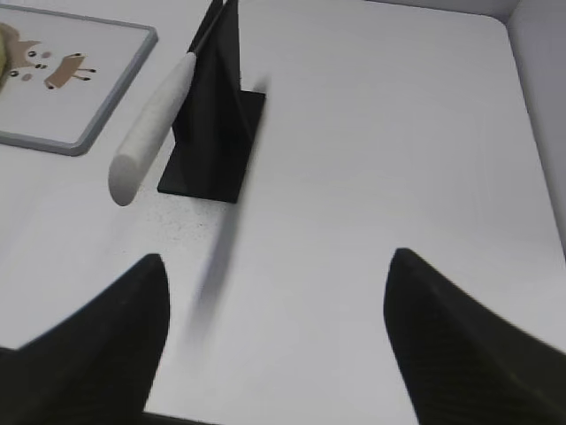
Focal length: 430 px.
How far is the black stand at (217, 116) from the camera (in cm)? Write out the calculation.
True span ≈ 17.7 cm
Edges: (199, 198), (238, 23)
Span in pixels = √((238 - 199)² + (198 - 23)²) = 179 px
Depth = focal length × true span / span in pixels = 430 × 17.7 / 179 = 42.5 cm
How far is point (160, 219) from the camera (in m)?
0.40
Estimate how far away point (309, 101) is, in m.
0.50
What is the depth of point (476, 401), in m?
0.08
